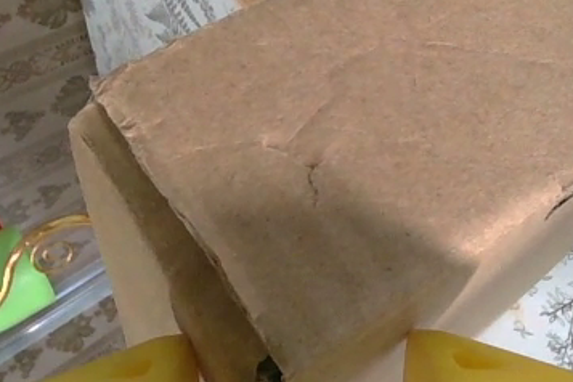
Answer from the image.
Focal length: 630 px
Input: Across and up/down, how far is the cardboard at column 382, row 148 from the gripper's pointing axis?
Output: Right by 1.1 centimetres, up by 3.0 centimetres.
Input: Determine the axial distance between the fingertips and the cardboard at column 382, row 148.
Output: 1.2 centimetres.
